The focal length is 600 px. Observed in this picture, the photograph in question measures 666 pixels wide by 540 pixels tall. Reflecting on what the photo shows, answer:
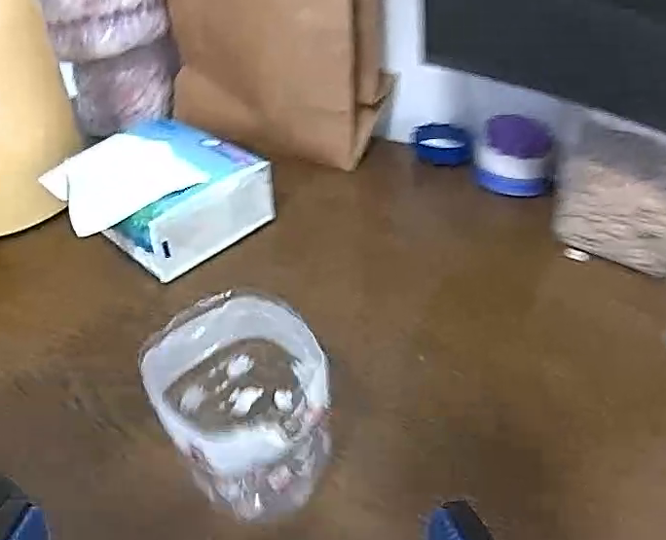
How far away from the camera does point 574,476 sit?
0.273m

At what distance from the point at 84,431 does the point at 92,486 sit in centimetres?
3.8

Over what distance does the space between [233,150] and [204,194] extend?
0.054 metres

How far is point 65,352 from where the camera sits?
0.346 metres

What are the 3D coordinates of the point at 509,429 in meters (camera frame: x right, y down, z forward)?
(0.094, 0.080, 0.297)

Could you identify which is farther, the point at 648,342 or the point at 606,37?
the point at 648,342

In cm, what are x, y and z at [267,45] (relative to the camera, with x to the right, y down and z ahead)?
(-4.9, -18.6, 46.8)

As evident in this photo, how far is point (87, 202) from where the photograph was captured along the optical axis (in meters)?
0.370

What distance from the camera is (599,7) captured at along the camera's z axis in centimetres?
27.2

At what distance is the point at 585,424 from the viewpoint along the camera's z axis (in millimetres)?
297

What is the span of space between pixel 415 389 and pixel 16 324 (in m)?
0.266

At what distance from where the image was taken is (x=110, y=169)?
0.397m

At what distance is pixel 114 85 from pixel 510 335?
1.450 ft

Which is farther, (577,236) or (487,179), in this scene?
(487,179)

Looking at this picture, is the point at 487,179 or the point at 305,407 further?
the point at 487,179

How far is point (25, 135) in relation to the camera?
41.6cm

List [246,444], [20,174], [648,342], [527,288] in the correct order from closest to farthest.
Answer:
[246,444], [648,342], [527,288], [20,174]

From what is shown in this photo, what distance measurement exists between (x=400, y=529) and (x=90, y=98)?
509mm

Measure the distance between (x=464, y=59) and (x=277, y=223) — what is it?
0.605 feet

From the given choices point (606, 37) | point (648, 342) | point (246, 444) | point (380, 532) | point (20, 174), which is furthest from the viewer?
point (20, 174)

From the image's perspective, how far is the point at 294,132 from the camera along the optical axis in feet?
1.662

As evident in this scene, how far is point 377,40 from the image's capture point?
45.8 centimetres

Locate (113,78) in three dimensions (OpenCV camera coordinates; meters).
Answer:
(-0.211, -0.197, 0.549)
